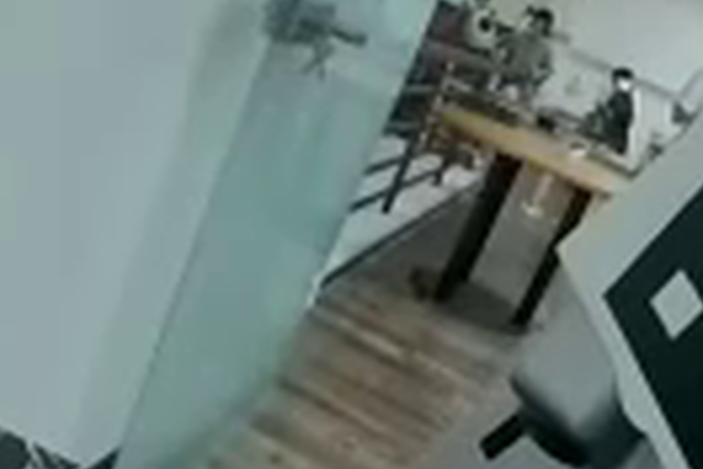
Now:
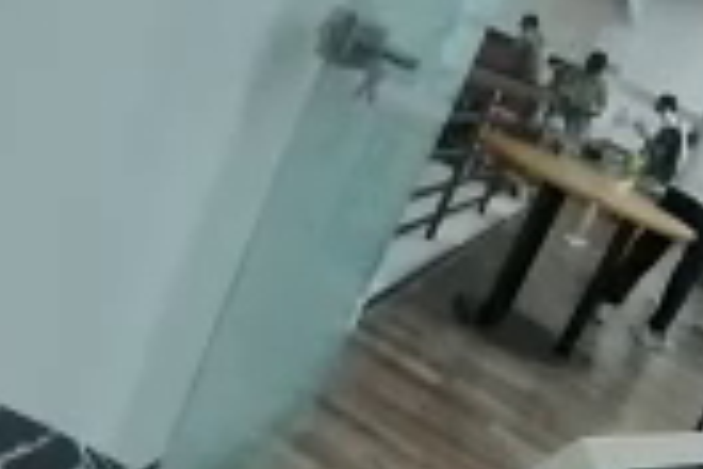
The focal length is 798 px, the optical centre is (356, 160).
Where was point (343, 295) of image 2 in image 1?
[300, 273]
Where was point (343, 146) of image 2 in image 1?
[294, 124]
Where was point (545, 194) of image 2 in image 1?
[500, 164]
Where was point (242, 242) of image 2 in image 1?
[194, 226]
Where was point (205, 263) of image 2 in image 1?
[157, 249]
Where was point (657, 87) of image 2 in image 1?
[611, 57]
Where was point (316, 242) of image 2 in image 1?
[270, 223]
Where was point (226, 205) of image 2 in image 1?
[176, 189]
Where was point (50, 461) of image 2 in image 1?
out of view
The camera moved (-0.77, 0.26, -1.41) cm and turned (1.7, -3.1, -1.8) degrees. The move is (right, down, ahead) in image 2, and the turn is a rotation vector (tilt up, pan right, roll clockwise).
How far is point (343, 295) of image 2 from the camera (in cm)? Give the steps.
Same point in image 1: (300, 273)
Lens distortion: small
Corrected for the turn = (300, 273) rotated by (-1.7, 3.1, 1.8) degrees = (339, 296)
Disparity in x = 339 − 343 = -4 px, too small to triangulate
Estimated depth ≈ 165.4 cm
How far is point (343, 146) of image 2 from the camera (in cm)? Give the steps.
Same point in image 1: (294, 124)
Lens distortion: small
Corrected for the turn = (294, 124) rotated by (-1.7, 3.1, 1.8) degrees = (338, 147)
Disparity in x = 338 − 343 = -5 px, too small to triangulate
Estimated depth ≈ 125.7 cm
